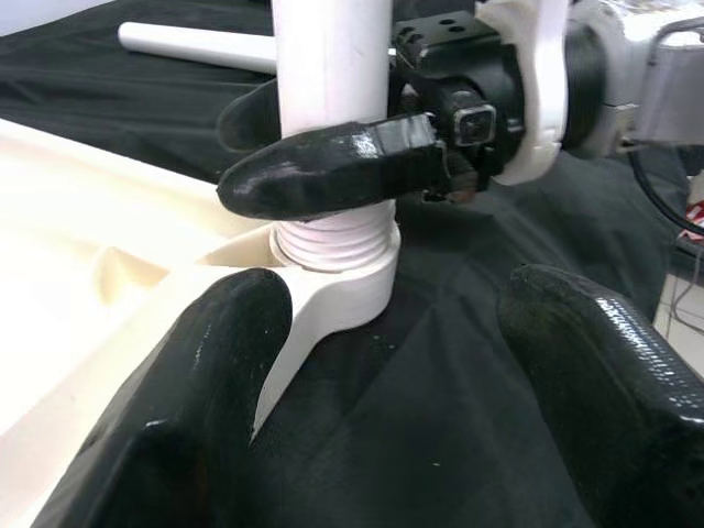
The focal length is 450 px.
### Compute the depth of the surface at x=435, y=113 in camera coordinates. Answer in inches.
5.6 inches or so.

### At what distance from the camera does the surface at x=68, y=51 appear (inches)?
It's roughly 15.2 inches from the lens.

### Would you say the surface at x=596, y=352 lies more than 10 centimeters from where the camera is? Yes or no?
No

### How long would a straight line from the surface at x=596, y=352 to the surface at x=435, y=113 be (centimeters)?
9.7 centimeters or so.

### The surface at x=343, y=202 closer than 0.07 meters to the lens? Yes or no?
No

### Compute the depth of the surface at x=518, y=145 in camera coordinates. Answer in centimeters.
14.9 centimeters or so.

